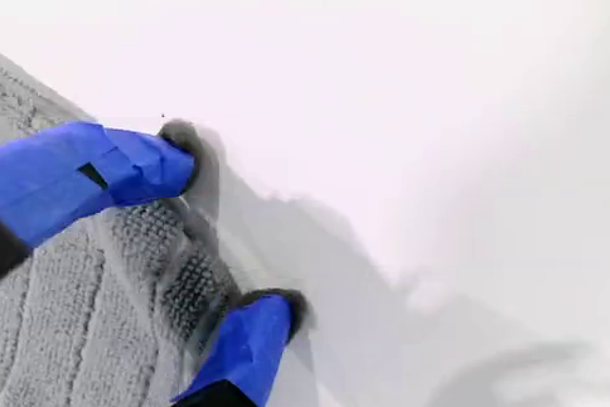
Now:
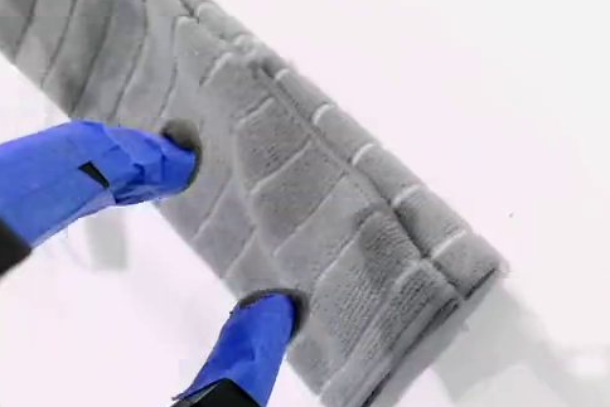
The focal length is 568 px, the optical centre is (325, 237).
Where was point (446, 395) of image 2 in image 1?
out of view
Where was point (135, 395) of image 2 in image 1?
out of view
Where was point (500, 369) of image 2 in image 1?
out of view
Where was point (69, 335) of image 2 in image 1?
out of view
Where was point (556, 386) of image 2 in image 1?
out of view
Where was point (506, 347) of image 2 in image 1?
out of view
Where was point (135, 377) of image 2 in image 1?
out of view
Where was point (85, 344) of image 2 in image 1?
out of view
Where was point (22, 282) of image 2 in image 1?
out of view
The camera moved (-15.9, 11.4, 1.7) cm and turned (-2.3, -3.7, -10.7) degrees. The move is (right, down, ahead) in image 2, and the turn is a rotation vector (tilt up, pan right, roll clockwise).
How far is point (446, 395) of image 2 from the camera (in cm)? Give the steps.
In image 1: out of view, so can't triangulate
Depth by eye ~ 23.9 cm
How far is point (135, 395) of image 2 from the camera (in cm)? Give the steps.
In image 1: out of view, so can't triangulate
Depth by eye ~ 33.9 cm
